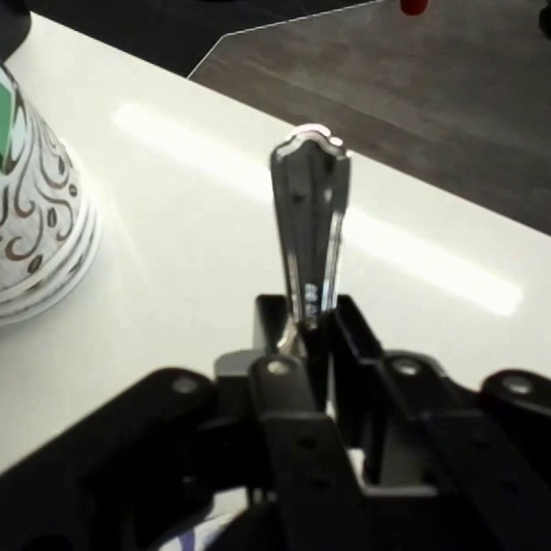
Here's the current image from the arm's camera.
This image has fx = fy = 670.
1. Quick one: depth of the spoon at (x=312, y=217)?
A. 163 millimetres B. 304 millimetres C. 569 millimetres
A.
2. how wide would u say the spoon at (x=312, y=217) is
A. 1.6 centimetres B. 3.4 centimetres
A.
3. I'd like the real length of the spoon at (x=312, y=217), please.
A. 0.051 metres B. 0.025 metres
A.
